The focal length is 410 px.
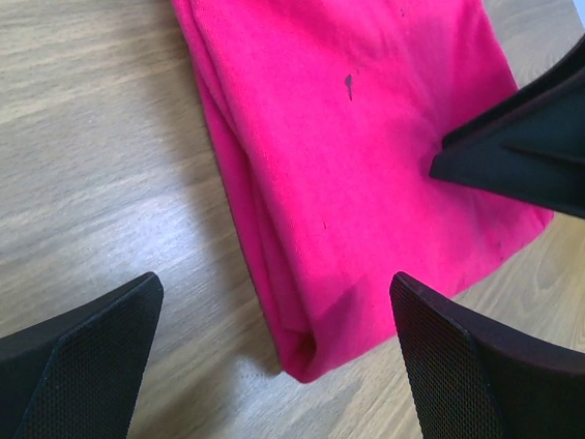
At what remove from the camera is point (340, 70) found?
204 millimetres

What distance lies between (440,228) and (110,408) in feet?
0.594

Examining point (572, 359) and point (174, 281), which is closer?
point (572, 359)

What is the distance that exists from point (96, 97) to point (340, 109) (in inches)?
4.22

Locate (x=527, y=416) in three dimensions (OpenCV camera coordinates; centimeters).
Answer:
(3.7, 3.1, 6.3)

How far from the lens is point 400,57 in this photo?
0.759ft

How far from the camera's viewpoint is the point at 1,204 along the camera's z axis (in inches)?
5.14

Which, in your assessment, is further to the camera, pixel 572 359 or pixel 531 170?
pixel 531 170

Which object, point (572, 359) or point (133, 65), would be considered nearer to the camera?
point (572, 359)

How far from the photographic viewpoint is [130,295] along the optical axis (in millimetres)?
121

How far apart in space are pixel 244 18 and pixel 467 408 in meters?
0.159

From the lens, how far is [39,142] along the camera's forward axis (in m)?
0.141

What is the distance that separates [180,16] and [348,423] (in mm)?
191

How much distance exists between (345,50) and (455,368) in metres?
0.164

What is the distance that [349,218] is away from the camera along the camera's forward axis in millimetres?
179

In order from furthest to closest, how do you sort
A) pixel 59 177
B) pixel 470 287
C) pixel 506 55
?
pixel 506 55, pixel 470 287, pixel 59 177

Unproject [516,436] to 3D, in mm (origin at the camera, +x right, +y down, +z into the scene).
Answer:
(37, 36, 66)

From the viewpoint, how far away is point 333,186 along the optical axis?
0.178m

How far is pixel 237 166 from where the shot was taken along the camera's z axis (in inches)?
6.78

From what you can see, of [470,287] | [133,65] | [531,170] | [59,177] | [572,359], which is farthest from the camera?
[470,287]

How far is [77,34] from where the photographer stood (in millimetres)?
157

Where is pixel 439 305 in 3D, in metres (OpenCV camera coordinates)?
(0.039, 0.023, 0.106)

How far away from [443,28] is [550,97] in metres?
0.117
